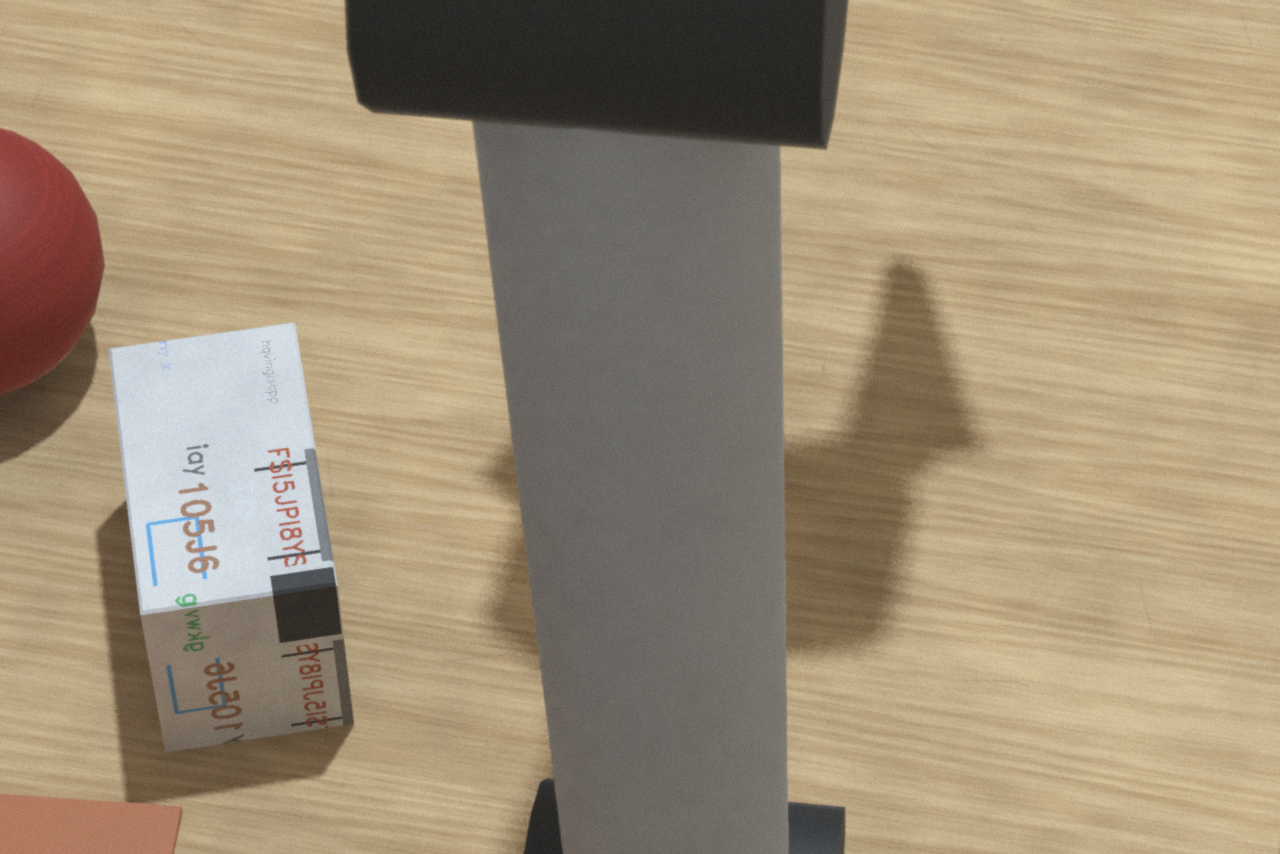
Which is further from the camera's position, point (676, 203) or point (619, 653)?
point (619, 653)

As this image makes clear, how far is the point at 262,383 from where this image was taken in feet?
3.456

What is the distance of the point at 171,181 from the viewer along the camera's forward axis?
1187mm

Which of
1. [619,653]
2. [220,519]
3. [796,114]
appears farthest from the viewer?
[220,519]

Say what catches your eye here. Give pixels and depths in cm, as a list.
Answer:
- box (230,538): 101.9 cm

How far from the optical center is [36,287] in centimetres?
108.9

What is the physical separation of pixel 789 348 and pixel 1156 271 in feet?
0.366

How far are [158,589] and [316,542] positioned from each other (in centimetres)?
4.2

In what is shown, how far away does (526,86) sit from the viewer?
56.8cm

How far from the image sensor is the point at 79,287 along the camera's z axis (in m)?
1.102

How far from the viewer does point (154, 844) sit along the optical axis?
102.8cm

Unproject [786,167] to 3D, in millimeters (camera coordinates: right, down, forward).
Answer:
(44, -78, 1187)

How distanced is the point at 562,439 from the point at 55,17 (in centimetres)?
60.3

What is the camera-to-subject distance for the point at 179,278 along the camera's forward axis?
1.161 meters

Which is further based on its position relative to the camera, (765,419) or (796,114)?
(765,419)

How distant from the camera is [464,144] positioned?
1.195 meters

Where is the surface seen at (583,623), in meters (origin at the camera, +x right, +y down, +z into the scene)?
(-0.010, 0.036, 0.725)

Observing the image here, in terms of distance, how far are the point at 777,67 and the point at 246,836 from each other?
1.690ft
